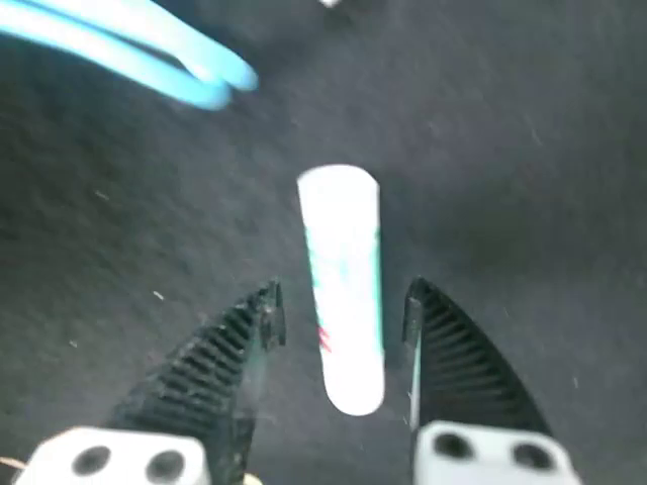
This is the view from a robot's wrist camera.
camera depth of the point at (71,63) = 12.8 cm.
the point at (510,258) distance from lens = 14.9 cm.
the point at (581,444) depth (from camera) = 18.8 cm.
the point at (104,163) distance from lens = 14.2 cm.
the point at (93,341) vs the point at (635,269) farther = The point at (93,341).
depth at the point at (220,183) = 14.3 cm.
